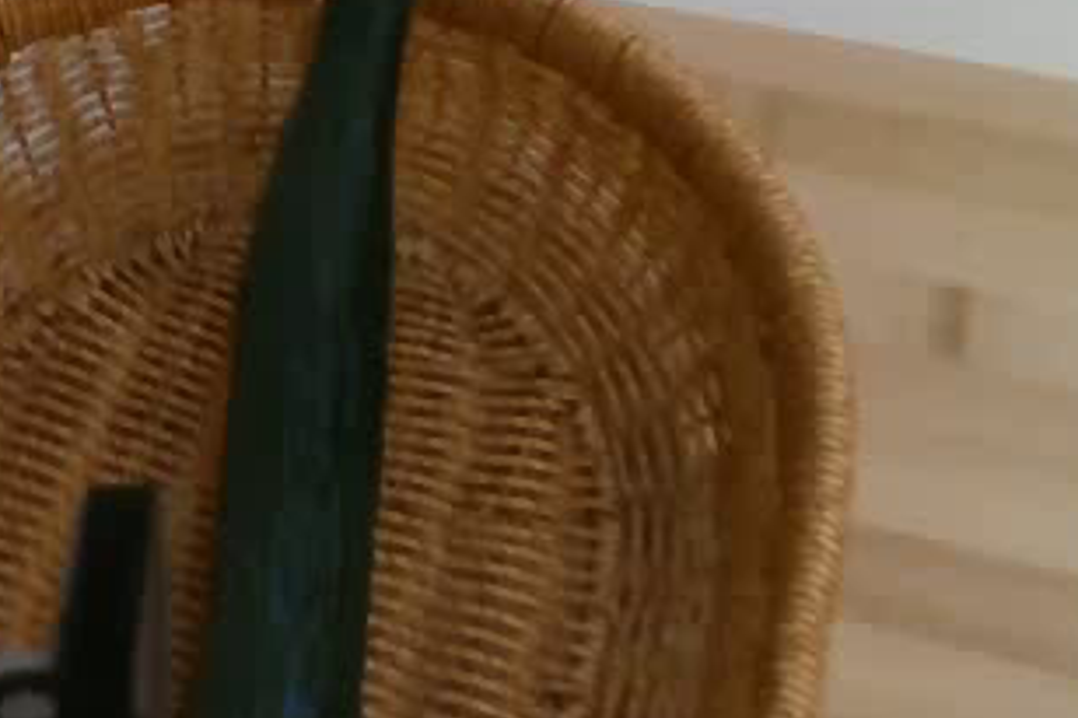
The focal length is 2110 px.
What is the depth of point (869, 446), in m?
0.505
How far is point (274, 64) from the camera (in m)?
0.542
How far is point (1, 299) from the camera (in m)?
0.541
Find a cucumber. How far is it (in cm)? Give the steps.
Position in the image: (302, 471)
Edges: (241, 317), (391, 329)
Size in the image = sqrt((391 - 241)^2 + (329 - 317)^2) = 150 px
Real size: about 3.4 cm
Depth = focal length * real size / size in the image = 2110 * 3.4 / 150 = 47.8 cm
